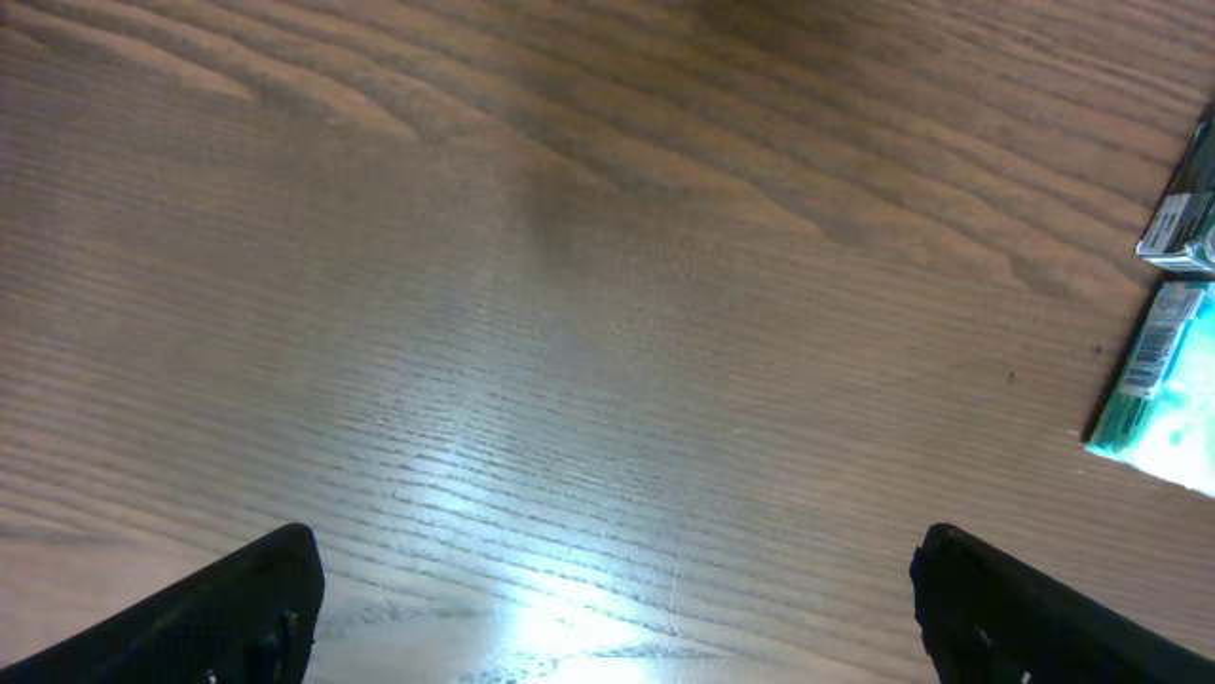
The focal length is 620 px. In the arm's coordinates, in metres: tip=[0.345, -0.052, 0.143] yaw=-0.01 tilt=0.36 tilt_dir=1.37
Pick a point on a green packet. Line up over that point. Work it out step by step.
Green packet: at (1153, 434)
Going straight down, the gripper lands at: (583, 387)
Error right in the image ~ 0.218 m
Error up in the image ~ -0.012 m
Image right, in the arm's axes = (cos(yaw), sin(yaw)) = (cos(-0.01), sin(-0.01)) = (1.000, -0.010)
Image up, in the arm's axes = (-sin(yaw), cos(yaw)) = (0.010, 1.000)
Move = error right * image right + error up * image up = 0.218 * (1.000, -0.010) + (-0.012) * (0.010, 1.000) = (0.218, -0.014) m
Goal = tip + move = (0.345, -0.052) + (0.218, -0.014) = (0.563, -0.066) m
Distance to move = sqrt(0.218**2 + (-0.014)**2) = 0.218 m
Lined up to begin with (within 0.02 m)? 0.218 >= 0.02, so no
